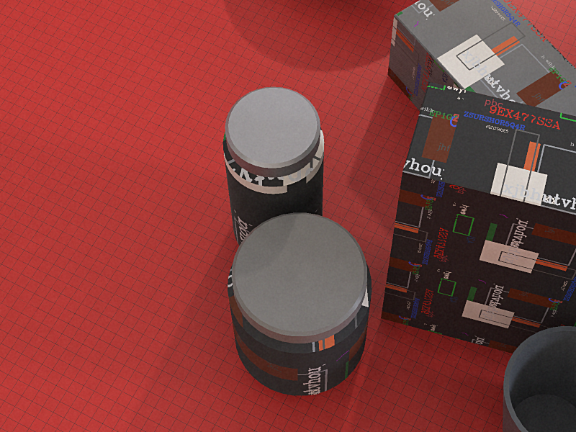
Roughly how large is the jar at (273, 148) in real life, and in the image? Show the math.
Actual size: about 7.9 cm
Endpoints: (266, 87), (282, 214)
Size in pixels = sqrt((282 - 266)^2 + (214 - 87)^2) = 128 px
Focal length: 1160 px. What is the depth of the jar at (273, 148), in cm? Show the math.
Distance = focal length * actual size / size in pixels = 1160 * 7.9 / 128 = 71.6 cm
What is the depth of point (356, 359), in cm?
73.1
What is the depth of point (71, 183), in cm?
81.8
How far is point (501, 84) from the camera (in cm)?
76.3
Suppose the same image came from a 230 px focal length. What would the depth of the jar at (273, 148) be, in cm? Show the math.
Distance = focal length * actual size / size in pixels = 230 * 7.9 / 128 = 14.2 cm
